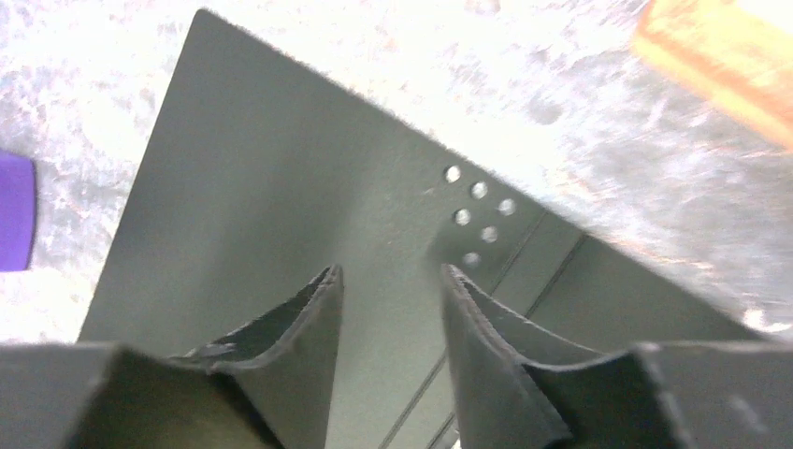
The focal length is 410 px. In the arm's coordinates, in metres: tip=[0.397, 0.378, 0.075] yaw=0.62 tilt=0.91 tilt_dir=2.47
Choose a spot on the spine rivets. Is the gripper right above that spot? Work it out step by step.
Spine rivets: at (462, 217)
Spot straight below the gripper: (430, 257)
Offset right in the picture ~ 0.016 m
Offset up in the picture ~ 0.021 m
Picture right, in the arm's axes = (cos(yaw), sin(yaw)) = (cos(0.62), sin(0.62)) = (0.814, 0.581)
Picture up, in the arm's axes = (-sin(yaw), cos(yaw)) = (-0.581, 0.814)
Move = offset right * picture right + offset up * picture up = 0.016 * (0.814, 0.581) + 0.021 * (-0.581, 0.814) = (0.001, 0.026) m
Goal = tip + move = (0.397, 0.378) + (0.001, 0.026) = (0.398, 0.404) m
Length of the move = sqrt(0.001**2 + 0.026**2) = 0.026 m
Lined up (within 0.02 m)? 0.026 >= 0.02, so no
